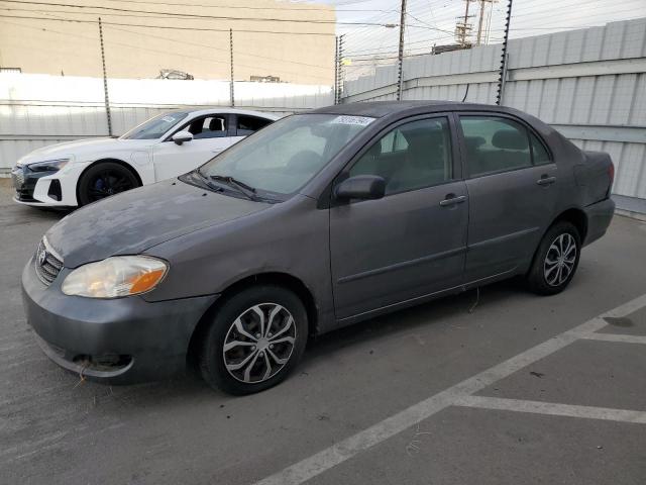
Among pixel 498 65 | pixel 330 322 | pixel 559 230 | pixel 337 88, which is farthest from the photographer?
pixel 337 88

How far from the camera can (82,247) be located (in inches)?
110

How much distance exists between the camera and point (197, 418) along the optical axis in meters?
2.74

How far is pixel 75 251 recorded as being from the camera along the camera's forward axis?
2.78 metres

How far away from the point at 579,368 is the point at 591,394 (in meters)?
0.32

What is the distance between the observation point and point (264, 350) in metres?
2.90

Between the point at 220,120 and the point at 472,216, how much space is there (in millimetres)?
5130

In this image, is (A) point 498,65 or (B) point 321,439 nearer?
(B) point 321,439

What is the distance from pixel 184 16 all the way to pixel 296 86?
25.5 m

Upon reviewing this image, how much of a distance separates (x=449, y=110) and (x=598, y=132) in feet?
15.3

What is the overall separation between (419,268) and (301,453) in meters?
1.51

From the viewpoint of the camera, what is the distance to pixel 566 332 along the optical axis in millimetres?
3795

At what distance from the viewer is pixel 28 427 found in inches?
104

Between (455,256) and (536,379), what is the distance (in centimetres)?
97

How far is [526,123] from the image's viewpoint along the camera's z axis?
13.8ft

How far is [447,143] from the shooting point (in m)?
3.68

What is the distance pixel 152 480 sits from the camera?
2.29 metres

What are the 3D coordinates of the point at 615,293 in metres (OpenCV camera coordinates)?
(2.58, 0.45, 4.60)

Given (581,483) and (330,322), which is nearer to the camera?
(581,483)

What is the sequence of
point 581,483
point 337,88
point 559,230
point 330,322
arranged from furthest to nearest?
point 337,88, point 559,230, point 330,322, point 581,483

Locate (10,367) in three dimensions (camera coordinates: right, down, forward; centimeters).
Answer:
(-193, 77, 321)

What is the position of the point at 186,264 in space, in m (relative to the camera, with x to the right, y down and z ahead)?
(-0.68, 0.11, 2.60)

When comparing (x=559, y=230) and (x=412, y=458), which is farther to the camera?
(x=559, y=230)
